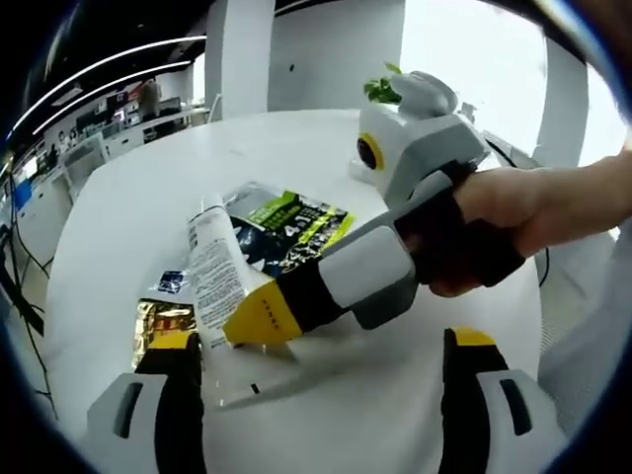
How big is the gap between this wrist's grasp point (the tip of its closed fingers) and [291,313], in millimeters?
47

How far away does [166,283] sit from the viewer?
0.464 feet

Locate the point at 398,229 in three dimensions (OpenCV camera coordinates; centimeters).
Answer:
(3.0, -0.3, 7.8)

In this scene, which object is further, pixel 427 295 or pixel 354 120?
pixel 354 120

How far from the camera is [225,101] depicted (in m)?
2.041

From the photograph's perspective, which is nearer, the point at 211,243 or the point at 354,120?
the point at 211,243

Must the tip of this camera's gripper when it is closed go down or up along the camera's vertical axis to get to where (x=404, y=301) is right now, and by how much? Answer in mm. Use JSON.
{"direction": "up", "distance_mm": 24}

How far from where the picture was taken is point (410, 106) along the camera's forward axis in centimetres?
9.2

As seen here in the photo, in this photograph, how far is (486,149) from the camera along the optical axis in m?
0.077

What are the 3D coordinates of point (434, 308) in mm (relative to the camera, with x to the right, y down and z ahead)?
(94, 59, 149)

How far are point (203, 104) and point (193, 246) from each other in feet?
10.725

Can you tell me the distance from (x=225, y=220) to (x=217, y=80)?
113.15 inches

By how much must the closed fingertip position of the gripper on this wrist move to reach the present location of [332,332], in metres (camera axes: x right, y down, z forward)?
(0.010, 0.014, 0.008)

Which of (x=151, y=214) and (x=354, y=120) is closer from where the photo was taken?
(x=151, y=214)

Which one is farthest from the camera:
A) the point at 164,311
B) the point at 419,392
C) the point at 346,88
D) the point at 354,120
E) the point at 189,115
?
the point at 346,88

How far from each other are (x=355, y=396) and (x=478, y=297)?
151 millimetres

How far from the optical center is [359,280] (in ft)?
0.227

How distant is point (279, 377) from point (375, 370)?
0.197 feet

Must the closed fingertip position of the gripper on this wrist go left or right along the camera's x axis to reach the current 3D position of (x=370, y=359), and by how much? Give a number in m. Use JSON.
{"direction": "right", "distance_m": 0.035}

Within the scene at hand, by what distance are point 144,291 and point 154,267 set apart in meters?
0.030

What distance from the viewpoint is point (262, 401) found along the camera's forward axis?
0.091 meters

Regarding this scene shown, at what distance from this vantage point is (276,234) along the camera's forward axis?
0.655 feet

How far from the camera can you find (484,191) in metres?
0.072

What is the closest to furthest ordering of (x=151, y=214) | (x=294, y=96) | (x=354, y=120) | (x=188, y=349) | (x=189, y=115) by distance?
(x=188, y=349), (x=151, y=214), (x=354, y=120), (x=189, y=115), (x=294, y=96)

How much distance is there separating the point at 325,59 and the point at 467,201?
327.6cm

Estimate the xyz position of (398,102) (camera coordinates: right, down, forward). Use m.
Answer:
(0.380, -0.661, 0.818)

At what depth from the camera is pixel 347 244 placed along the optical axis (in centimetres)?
7.5
